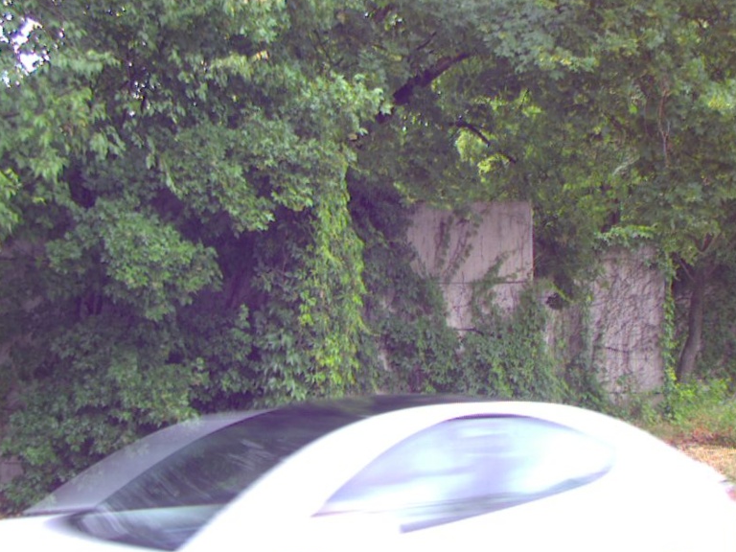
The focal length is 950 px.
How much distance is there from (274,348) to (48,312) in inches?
86.5

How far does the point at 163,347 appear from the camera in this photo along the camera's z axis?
777 centimetres

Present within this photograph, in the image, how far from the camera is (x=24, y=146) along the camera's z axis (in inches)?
234

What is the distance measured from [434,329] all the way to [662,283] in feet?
30.7

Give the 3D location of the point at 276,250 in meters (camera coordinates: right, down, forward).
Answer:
(-0.78, -0.21, 8.01)

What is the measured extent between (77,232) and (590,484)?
13.6ft

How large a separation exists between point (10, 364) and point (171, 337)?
1.83 m

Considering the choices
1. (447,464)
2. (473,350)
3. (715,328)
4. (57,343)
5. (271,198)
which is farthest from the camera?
(715,328)

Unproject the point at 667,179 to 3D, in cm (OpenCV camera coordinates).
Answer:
(309, -95, 1060)

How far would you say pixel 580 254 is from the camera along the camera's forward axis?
14238mm

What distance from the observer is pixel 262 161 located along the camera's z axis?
7.14m

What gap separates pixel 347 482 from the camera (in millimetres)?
4757

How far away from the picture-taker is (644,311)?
16271mm

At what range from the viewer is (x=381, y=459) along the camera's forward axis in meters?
3.71

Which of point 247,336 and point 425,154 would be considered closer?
point 247,336

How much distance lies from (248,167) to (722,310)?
15.3m

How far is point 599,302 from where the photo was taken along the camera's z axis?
53.4 feet

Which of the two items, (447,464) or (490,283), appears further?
(490,283)

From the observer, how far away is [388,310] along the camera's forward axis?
1166cm

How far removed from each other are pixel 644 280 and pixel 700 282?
9.85ft

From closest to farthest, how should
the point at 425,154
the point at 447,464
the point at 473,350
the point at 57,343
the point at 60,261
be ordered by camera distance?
the point at 447,464, the point at 60,261, the point at 57,343, the point at 425,154, the point at 473,350

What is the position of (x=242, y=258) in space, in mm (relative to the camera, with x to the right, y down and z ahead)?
(-1135, -158, 8507)

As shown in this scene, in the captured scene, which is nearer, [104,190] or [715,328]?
[104,190]
